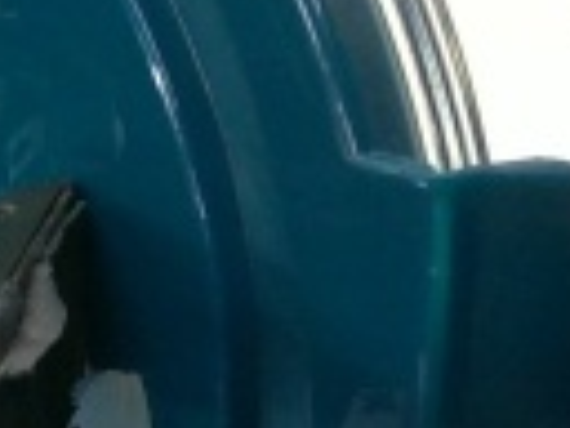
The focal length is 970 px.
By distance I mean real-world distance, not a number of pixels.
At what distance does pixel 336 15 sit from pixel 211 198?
0.75 inches

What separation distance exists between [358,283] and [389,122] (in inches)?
0.46

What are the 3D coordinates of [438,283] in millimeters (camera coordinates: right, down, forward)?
(10, 4, 63)

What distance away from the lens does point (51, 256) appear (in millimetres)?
84

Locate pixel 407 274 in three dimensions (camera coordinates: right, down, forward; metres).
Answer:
(0.008, 0.004, 0.065)

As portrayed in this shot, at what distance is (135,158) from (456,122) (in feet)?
0.096

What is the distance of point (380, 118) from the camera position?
0.227ft

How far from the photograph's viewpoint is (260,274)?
79 mm

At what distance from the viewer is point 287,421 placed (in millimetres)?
79

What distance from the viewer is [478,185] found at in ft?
0.204

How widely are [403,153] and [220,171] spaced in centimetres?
1.7

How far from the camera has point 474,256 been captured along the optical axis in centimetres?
6.3

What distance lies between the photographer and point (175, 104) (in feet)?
0.264

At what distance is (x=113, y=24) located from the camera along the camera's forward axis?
0.086 meters

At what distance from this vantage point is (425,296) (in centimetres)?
6.4

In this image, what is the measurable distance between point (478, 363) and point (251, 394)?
0.94 inches

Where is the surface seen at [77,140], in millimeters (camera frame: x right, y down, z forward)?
(-20, -7, 94)
